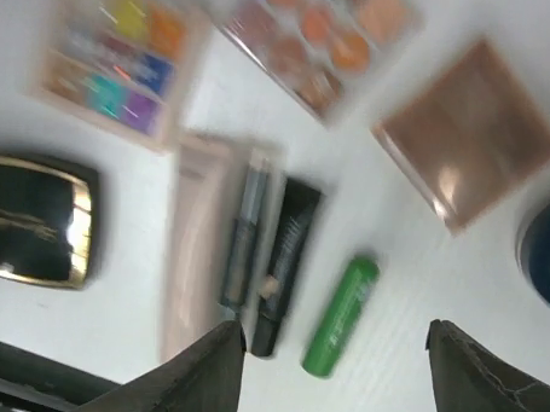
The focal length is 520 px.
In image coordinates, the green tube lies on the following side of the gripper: right.
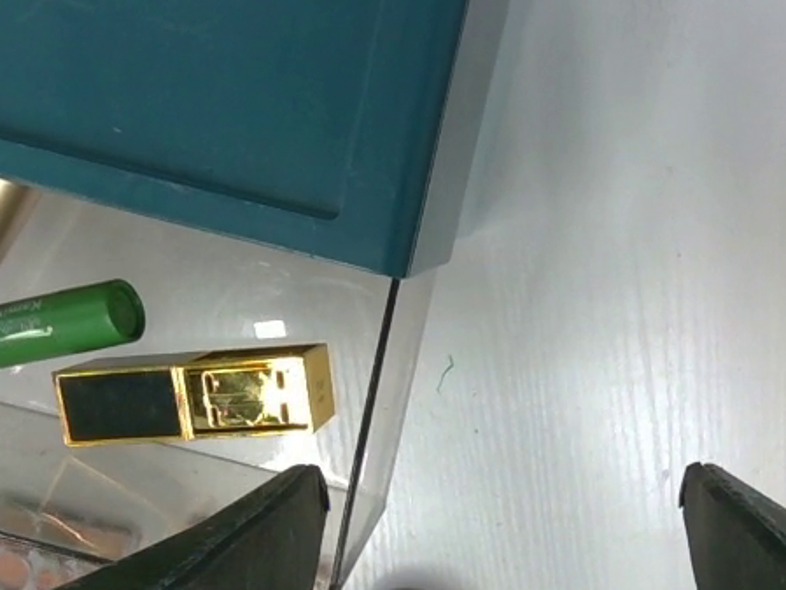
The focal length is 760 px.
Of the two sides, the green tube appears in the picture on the left.
